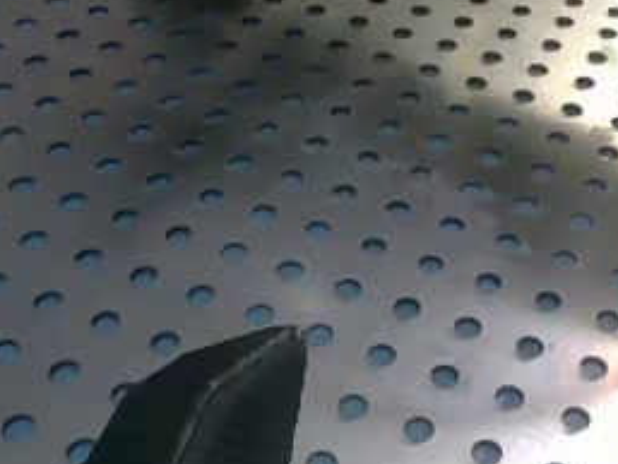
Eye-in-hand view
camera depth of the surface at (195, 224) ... 24 cm.
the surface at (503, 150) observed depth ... 26 cm.
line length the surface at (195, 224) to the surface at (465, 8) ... 13 cm.
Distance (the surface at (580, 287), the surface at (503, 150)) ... 5 cm.
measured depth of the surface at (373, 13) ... 31 cm.
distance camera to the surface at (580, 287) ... 22 cm.
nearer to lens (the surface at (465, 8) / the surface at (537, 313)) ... The surface at (537, 313).
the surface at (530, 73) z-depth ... 29 cm.
